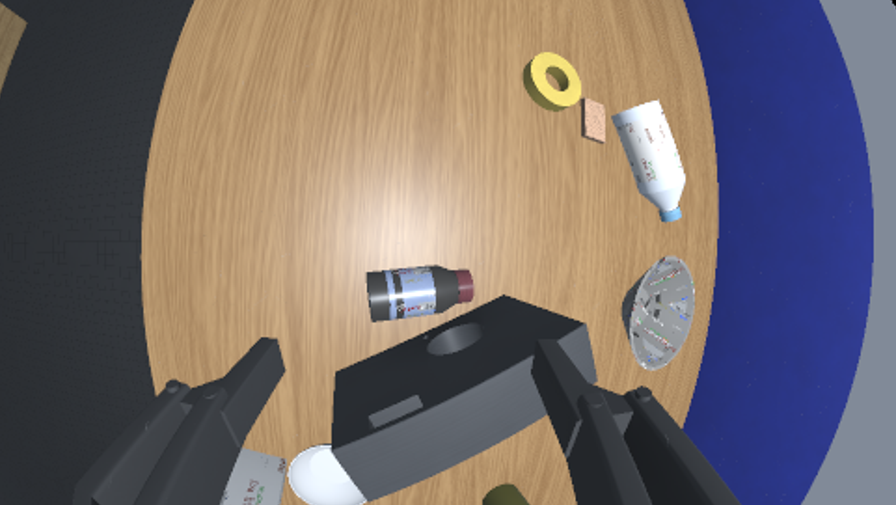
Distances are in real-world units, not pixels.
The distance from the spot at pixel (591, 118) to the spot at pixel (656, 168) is 10 cm.
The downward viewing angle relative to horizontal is 73°.
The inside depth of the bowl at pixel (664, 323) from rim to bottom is 5 cm.
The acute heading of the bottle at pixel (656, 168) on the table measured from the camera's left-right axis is 64°.
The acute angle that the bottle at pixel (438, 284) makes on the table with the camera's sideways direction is 4°.
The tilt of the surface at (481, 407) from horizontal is 0°.
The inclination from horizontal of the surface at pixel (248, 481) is 90°.
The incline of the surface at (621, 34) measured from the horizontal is 0°.
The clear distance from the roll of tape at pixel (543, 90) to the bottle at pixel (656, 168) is 5 cm.
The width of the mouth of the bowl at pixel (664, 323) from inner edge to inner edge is 13 cm.
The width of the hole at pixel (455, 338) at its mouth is 5 cm.
